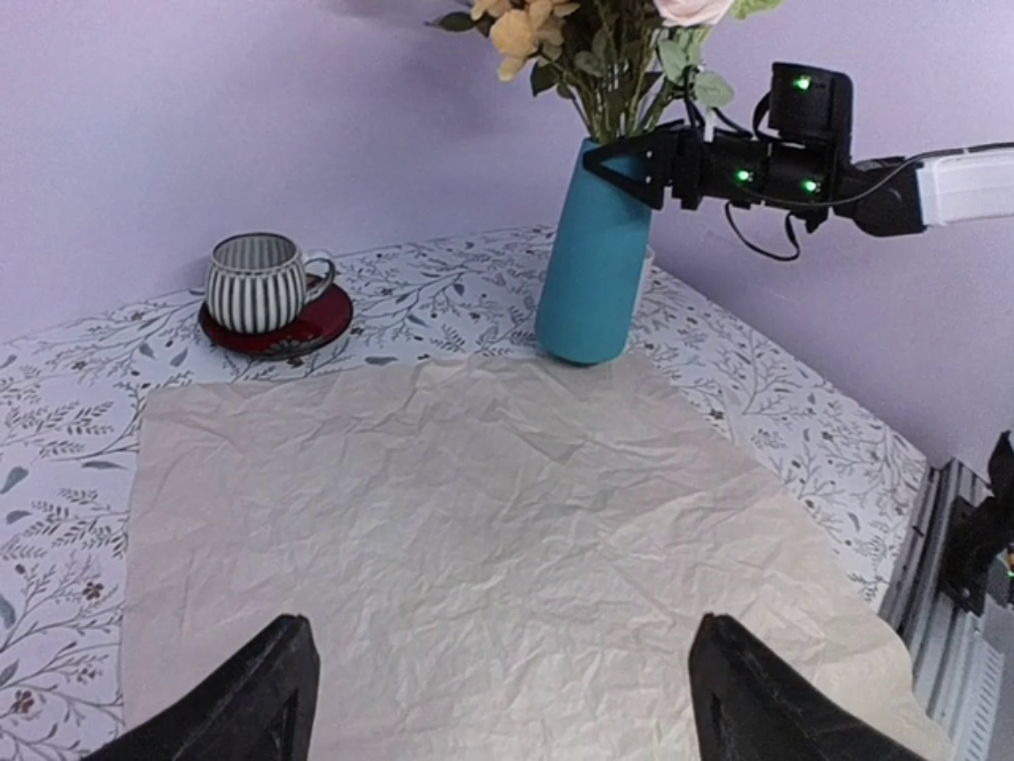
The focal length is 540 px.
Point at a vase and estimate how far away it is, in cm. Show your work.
Pixel: (596, 262)
Opposite edges: (554, 245), (644, 266)
Size in pixels = √((644 − 554)² + (266 − 245)²) = 92 px
Actual size ≈ 8.7 cm
Distance = focal length × actual size / size in pixels = 540 × 8.7 / 92 = 51.1 cm
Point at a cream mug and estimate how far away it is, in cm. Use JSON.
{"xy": [259, 292], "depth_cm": 43.9}
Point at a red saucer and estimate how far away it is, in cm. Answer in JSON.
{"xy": [325, 317], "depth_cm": 52.0}
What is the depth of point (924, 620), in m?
0.361
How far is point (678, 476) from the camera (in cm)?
45.2
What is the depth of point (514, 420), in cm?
47.5
